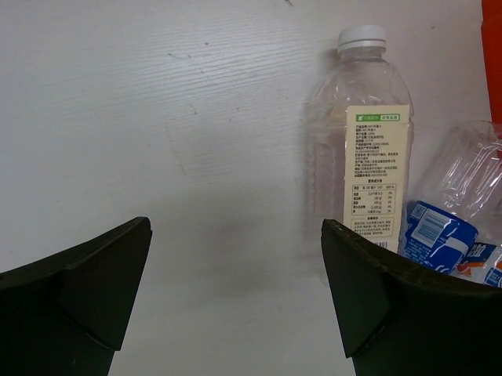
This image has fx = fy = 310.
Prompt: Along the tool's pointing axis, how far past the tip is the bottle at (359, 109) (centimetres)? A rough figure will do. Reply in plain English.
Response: Ignoring sideways offset, the bottle at (359, 109) is ahead of the fingertips along the gripper's axis by 12 cm.

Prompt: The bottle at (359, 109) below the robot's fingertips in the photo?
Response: No.

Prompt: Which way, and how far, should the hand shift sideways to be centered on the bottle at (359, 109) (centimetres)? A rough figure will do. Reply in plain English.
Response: Lining my fingers up with the bottle at (359, 109) takes a sideways move of 9 cm to the right.

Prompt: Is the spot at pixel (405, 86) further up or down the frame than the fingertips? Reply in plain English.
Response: The spot at pixel (405, 86) is further up in the frame.

